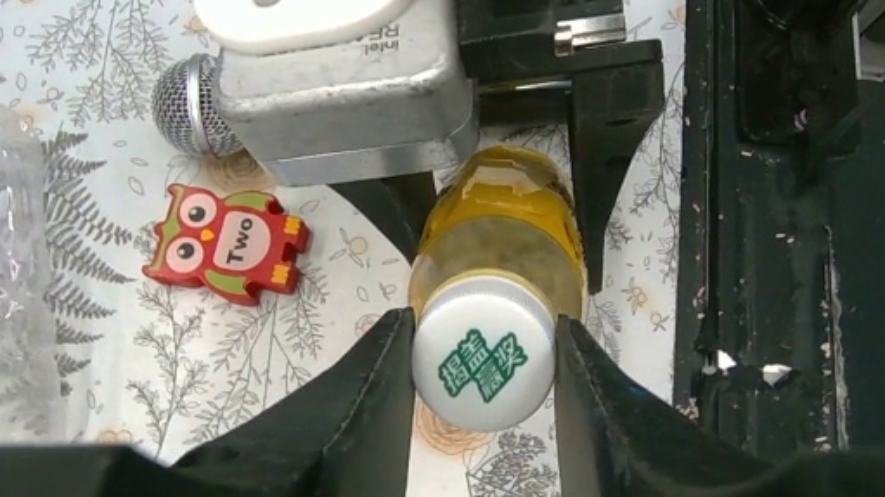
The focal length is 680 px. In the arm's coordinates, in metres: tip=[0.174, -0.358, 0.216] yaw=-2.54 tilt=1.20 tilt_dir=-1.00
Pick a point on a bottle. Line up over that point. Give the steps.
Bottle: at (499, 272)
Where the gripper would land: (485, 330)
Error right in the image ≈ 0.002 m
Error up in the image ≈ 0.010 m
Image right, in the arm's axes = (cos(yaw), sin(yaw)) = (cos(-2.54), sin(-2.54)) = (-0.824, -0.566)
Image up, in the arm's axes = (-sin(yaw), cos(yaw)) = (0.566, -0.824)
Move = error right · image right + error up · image up = 0.002 · (-0.824, -0.566) + 0.010 · (0.566, -0.824) = (0.004, -0.009) m
New position = tip + move = (0.174, -0.358) + (0.004, -0.009) = (0.178, -0.367) m
Length of the move = √(0.004² + (-0.009)²) = 0.010 m
Lined up to begin with (within 0.02 m)? 0.010 < 0.02, so yes
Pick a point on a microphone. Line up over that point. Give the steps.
Microphone: at (187, 120)
Where the gripper would land: (485, 330)
Error right in the image ≈ -0.133 m
Error up in the image ≈ 0.126 m
Image right, in the arm's axes = (cos(yaw), sin(yaw)) = (cos(-2.54), sin(-2.54)) = (-0.824, -0.566)
Image up, in the arm's axes = (-sin(yaw), cos(yaw)) = (0.566, -0.824)
Move = error right · image right + error up · image up = -0.133 · (-0.824, -0.566) + 0.126 · (0.566, -0.824) = (0.181, -0.029) m
New position = tip + move = (0.174, -0.358) + (0.181, -0.029) = (0.355, -0.387) m
Length of the move = √(0.181² + (-0.029)²) = 0.183 m
Lined up to begin with (within 0.02 m)? 0.183 ≥ 0.02, so no
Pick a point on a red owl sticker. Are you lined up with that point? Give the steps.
Red owl sticker: at (234, 246)
Where the gripper would land: (485, 330)
Error right in the image ≈ -0.112 m
Error up in the image ≈ 0.073 m
Image right, in the arm's axes = (cos(yaw), sin(yaw)) = (cos(-2.54), sin(-2.54)) = (-0.824, -0.566)
Image up, in the arm's axes = (-sin(yaw), cos(yaw)) = (0.566, -0.824)
Move = error right · image right + error up · image up = -0.112 · (-0.824, -0.566) + 0.073 · (0.566, -0.824) = (0.134, 0.003) m
New position = tip + move = (0.174, -0.358) + (0.134, 0.003) = (0.308, -0.355) m
Length of the move = √(0.134² + 0.003²) = 0.134 m
Lined up (within 0.02 m)? 0.134 ≥ 0.02, so no
